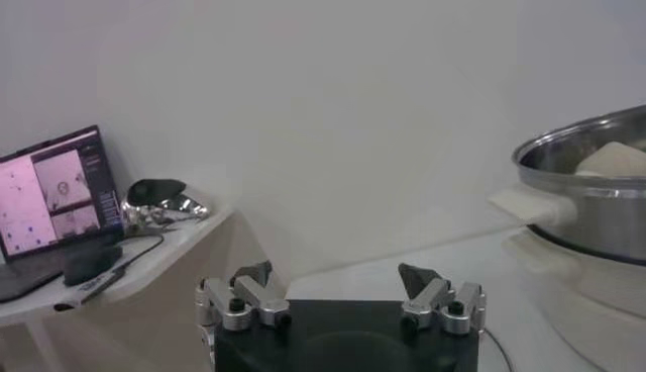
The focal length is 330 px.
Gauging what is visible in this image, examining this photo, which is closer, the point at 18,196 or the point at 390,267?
the point at 390,267

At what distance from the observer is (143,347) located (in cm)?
88.6

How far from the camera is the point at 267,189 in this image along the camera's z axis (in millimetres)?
737

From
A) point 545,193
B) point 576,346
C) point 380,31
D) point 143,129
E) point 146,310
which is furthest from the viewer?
point 146,310

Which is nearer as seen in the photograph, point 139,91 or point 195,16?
point 195,16

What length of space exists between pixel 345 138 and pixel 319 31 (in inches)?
8.41

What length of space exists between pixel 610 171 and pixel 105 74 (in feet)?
2.99

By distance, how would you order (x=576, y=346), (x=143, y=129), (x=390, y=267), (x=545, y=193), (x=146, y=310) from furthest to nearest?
(x=146, y=310) → (x=143, y=129) → (x=390, y=267) → (x=576, y=346) → (x=545, y=193)

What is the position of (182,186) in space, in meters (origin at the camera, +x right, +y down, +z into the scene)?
(-0.296, -0.002, 0.689)

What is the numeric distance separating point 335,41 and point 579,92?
46.6 cm

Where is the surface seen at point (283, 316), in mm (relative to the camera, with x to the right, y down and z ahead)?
(-20, 61, 157)

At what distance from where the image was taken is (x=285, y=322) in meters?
0.16

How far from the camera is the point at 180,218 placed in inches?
27.21

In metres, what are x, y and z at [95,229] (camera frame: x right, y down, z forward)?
(-0.528, 0.097, 0.758)

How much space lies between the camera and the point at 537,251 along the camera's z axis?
34.4 cm

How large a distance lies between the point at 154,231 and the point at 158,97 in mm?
290

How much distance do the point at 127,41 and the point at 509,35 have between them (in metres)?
0.77

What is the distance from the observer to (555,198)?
303mm

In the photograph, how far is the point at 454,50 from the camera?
2.034 feet

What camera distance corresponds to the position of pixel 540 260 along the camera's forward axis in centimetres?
33.2

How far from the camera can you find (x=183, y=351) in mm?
875

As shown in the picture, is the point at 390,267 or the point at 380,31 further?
the point at 390,267

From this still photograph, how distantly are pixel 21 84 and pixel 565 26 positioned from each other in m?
1.14
